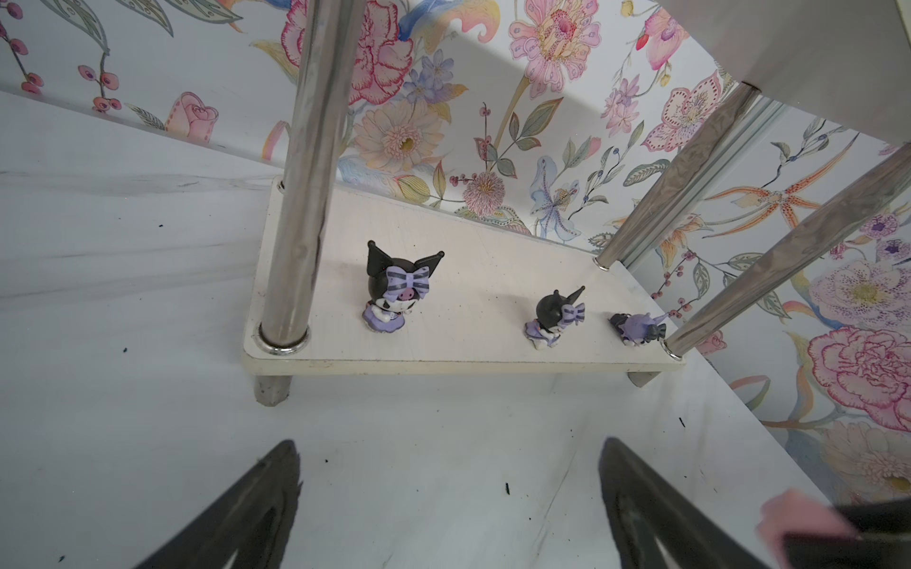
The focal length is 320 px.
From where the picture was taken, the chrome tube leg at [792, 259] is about 33.0 cm away.
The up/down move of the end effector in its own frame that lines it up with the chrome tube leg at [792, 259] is 4.6 cm down.
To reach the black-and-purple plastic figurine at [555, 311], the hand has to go right.
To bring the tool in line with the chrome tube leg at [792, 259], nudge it right.
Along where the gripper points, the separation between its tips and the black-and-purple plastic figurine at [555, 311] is 17.4 cm.
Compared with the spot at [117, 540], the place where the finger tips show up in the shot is higher.
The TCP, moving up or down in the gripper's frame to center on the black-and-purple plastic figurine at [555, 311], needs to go 6.3 cm down.
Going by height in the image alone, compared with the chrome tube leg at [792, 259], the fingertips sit lower.
